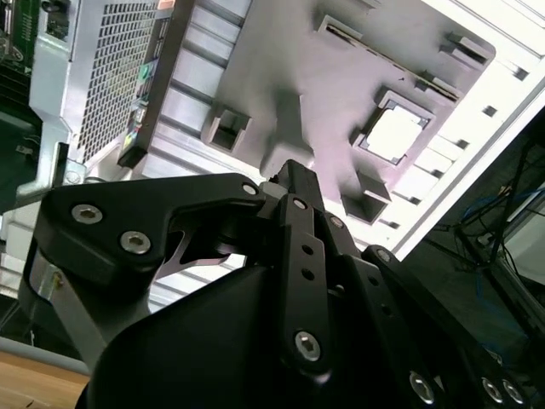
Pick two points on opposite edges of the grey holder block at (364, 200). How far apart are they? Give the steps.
Physical span ≈ 4.5 cm
Endpoints: (354, 216), (378, 181)
Apparent span = √((378 - 354)² + (216 - 181)²) = 42 px
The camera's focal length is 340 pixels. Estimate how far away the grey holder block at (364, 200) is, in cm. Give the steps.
Depth = focal length × physical span / apparent span = 340 × 4.5 / 42 = 36.4 cm
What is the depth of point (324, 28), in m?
0.28
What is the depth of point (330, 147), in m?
0.36
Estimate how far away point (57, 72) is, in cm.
16.7
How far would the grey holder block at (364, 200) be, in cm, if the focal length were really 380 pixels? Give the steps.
Depth = focal length × physical span / apparent span = 380 × 4.5 / 42 = 40.7 cm
